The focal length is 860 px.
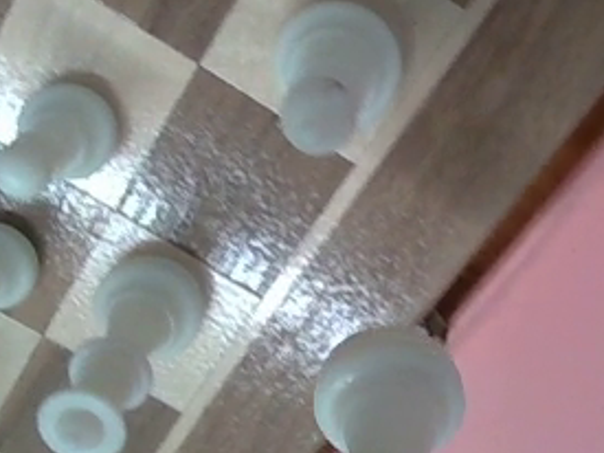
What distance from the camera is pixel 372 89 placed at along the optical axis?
128 mm

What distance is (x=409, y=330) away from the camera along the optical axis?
4.57 inches

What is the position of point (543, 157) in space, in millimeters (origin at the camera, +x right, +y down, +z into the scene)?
(40, -11, 138)

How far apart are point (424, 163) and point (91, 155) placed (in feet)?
0.18

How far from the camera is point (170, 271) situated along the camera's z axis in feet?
0.50

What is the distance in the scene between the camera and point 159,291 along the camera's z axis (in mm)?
150

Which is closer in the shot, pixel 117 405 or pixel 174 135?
pixel 117 405

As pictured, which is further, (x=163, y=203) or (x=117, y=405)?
(x=163, y=203)

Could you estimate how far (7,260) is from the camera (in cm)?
15.2

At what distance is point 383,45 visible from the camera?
12.8 cm

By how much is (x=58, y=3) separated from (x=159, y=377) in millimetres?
70

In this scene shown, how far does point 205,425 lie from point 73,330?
31mm

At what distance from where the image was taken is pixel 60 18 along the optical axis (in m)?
0.14

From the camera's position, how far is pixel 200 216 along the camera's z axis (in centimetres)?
15.0

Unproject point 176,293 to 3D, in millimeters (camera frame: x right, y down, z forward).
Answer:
(-21, 12, 152)

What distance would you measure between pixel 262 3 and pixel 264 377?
0.226 feet

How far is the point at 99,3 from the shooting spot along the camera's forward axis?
5.41 inches

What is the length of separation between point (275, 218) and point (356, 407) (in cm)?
4.5

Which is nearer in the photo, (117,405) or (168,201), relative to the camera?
(117,405)

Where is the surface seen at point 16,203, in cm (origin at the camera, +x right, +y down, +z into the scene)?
(-4.9, -0.4, 15.4)

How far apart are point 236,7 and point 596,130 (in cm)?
6.3
